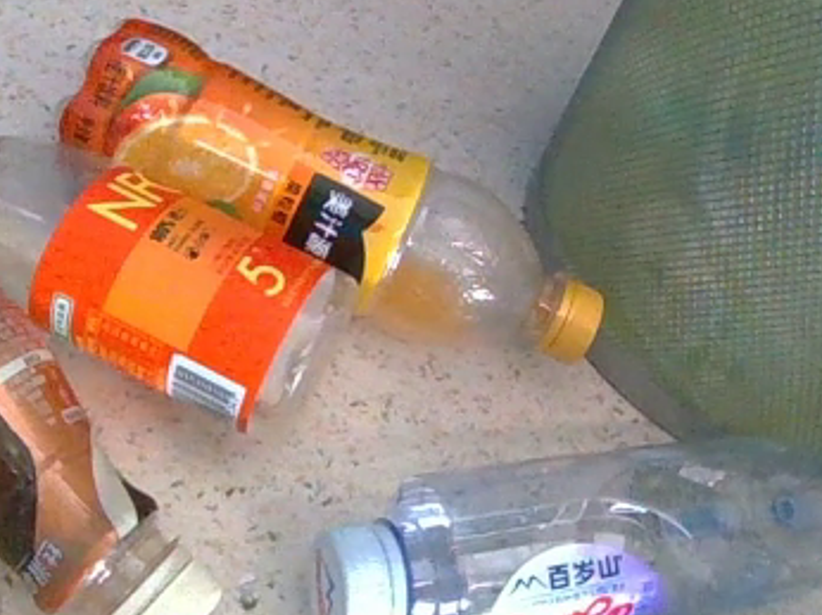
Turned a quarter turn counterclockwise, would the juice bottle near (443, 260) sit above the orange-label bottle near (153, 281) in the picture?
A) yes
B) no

A

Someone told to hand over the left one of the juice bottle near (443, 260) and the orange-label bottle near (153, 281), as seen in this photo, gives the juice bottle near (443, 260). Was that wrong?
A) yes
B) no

A

